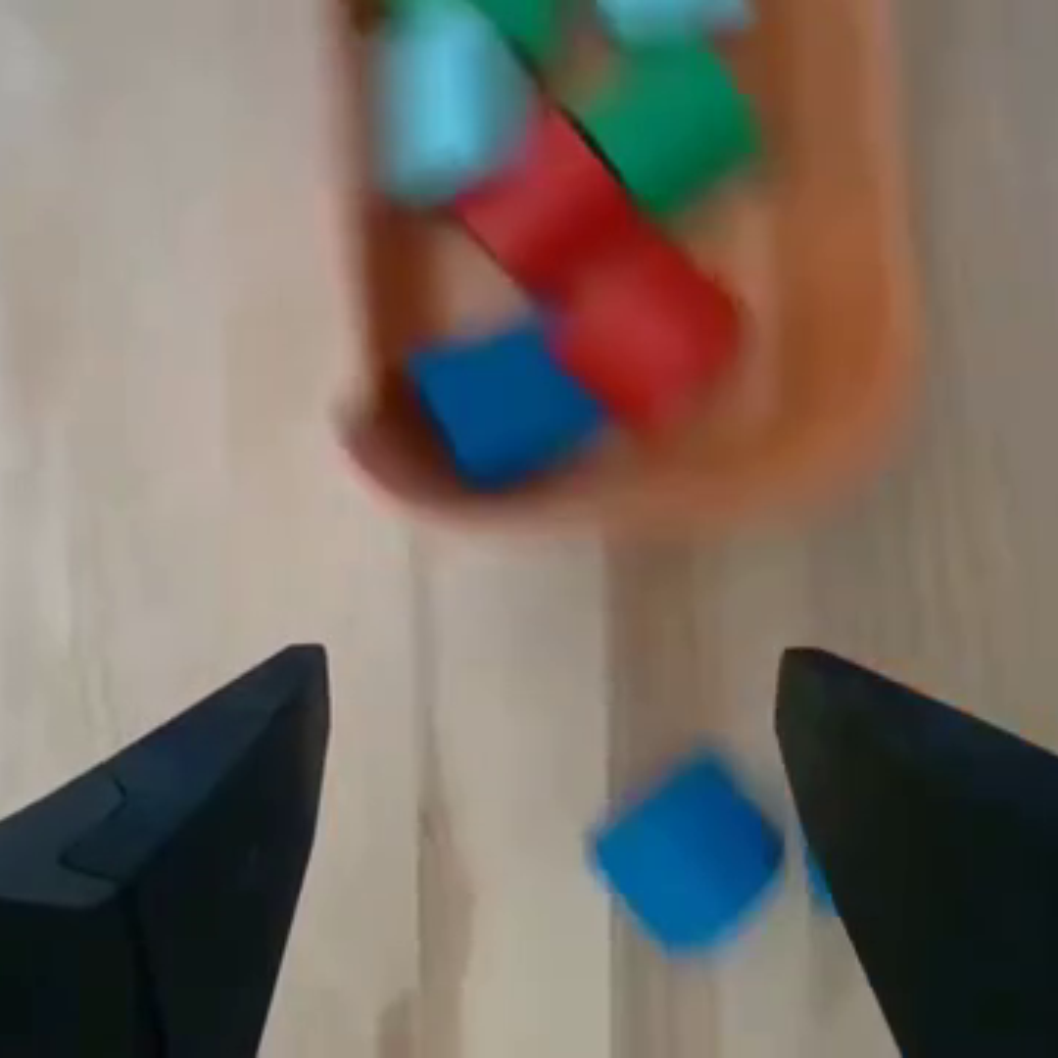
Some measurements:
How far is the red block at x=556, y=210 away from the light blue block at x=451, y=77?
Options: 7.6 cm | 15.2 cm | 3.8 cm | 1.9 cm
3.8 cm
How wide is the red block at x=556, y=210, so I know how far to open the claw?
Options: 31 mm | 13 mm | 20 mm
31 mm
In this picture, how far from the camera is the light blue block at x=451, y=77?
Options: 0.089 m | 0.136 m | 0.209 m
0.209 m
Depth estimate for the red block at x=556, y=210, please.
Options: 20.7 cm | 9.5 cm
20.7 cm
